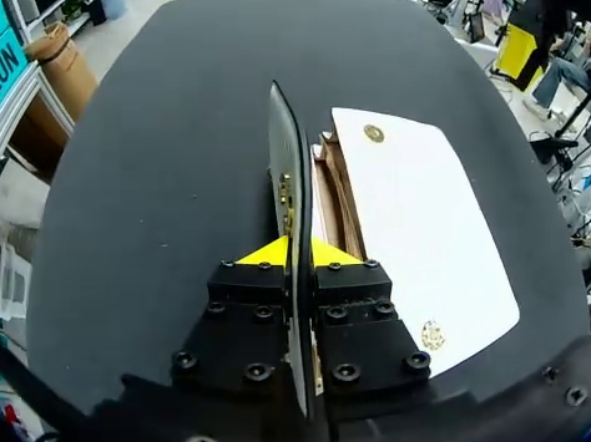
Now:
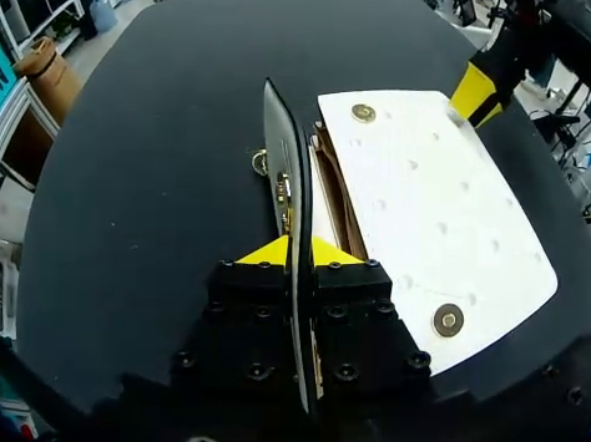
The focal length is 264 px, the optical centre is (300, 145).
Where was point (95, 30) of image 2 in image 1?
[104, 16]
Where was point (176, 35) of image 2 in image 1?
[195, 36]
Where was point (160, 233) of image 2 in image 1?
[179, 232]
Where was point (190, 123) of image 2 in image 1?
[210, 128]
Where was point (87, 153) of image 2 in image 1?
[104, 148]
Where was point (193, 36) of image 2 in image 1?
[212, 39]
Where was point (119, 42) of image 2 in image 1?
[135, 37]
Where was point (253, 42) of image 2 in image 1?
[272, 52]
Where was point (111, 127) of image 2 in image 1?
[129, 124]
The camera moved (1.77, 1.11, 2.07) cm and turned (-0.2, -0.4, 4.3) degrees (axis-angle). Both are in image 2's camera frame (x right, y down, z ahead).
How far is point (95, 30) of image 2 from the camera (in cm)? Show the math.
In image 1: (104, 16)
Lens distortion: too large to triangulate
Depth ≈ 237.8 cm
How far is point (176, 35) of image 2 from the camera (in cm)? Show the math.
In image 1: (195, 36)
Lens distortion: too large to triangulate
Depth ≈ 40.2 cm
